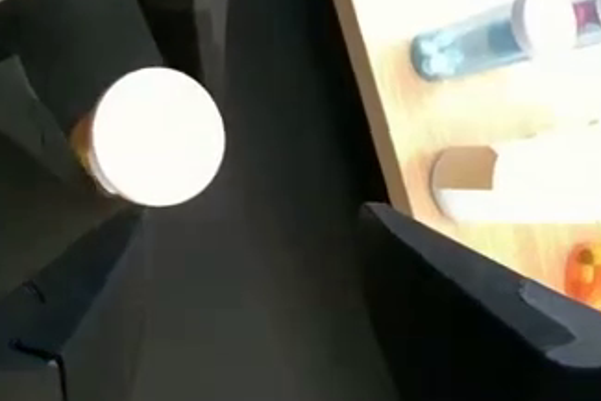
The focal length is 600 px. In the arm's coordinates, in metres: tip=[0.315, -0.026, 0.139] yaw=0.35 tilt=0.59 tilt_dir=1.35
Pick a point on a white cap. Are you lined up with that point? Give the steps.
White cap: pixel (156, 137)
Going straight down, the gripper lands at: (115, 225)
Gap right in the image ≈ 0.000 m
Gap up in the image ≈ 0.029 m
Image right, in the arm's axes = (cos(yaw), sin(yaw)) = (cos(0.35), sin(0.35)) = (0.939, 0.343)
Image up, in the arm's axes = (-sin(yaw), cos(yaw)) = (-0.343, 0.939)
Move = gap right × image right + gap up × image up = 0.000 × (0.939, 0.343) + 0.029 × (-0.343, 0.939) = (-0.010, 0.027) m
Target = tip + move = (0.315, -0.026) + (-0.010, 0.027) = (0.305, 0.001) m
Length of the move = √((-0.010)² + 0.027²) = 0.029 m
Lined up (within 0.02 m)? 0.029 ≥ 0.02, so no
